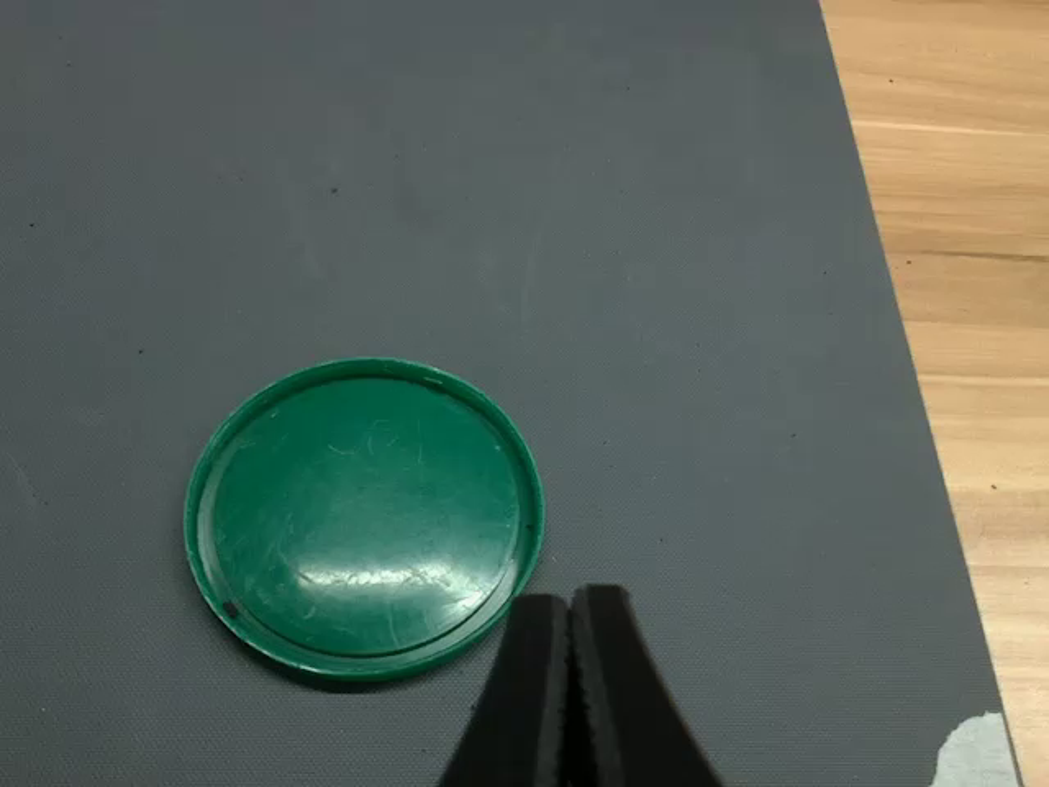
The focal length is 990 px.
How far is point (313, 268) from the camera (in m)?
0.29
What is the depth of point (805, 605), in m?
0.25
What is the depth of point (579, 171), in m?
0.33
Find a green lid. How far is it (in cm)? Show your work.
Position in the image: (366, 499)
Opposite edges: (186, 519), (541, 519)
Span in pixels = 541 - 186 = 355 px
Actual span ≈ 8.7 cm
Depth = focal length × actual span / span in pixels = 990 × 8.7 / 355 = 24.3 cm
